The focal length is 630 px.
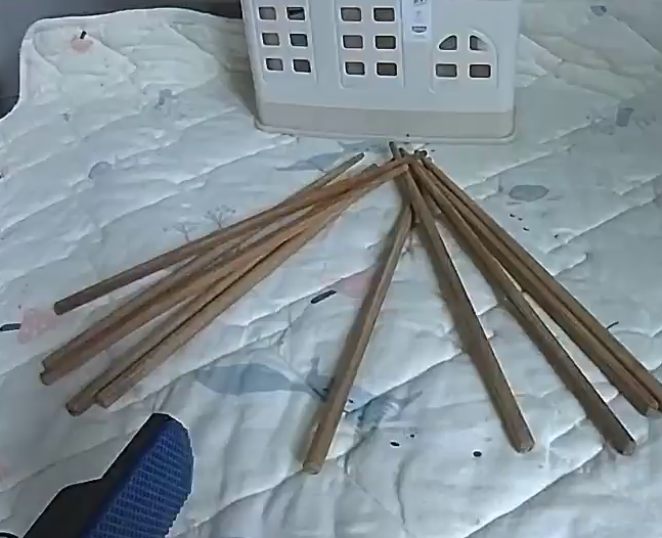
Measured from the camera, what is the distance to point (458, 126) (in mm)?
415

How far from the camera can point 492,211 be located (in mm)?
354

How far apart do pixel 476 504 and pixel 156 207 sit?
278mm

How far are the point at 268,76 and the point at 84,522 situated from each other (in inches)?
15.67

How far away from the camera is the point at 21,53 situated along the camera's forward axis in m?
0.59

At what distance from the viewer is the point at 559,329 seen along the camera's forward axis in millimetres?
276

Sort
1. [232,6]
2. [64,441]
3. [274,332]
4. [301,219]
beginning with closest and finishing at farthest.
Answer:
[64,441], [274,332], [301,219], [232,6]

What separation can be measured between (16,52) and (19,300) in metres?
0.42

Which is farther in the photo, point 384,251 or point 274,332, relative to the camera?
point 384,251

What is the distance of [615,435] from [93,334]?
0.25 meters

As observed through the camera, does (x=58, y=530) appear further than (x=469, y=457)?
No

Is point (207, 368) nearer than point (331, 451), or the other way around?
point (331, 451)

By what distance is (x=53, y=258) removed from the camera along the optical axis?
0.37 metres

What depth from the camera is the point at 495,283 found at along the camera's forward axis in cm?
30.4

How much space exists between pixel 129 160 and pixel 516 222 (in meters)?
0.28

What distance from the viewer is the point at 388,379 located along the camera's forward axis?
0.878 feet

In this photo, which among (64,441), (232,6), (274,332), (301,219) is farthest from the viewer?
(232,6)

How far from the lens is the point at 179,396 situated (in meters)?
0.28

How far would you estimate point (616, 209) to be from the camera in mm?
340

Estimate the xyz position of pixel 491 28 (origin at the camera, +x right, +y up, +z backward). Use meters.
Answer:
(0.098, 0.152, -0.367)

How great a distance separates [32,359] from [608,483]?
278 millimetres

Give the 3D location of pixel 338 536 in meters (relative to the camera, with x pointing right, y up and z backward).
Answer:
(0.000, -0.097, -0.214)

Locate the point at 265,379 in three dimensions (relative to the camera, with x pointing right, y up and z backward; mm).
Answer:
(-30, -49, -277)
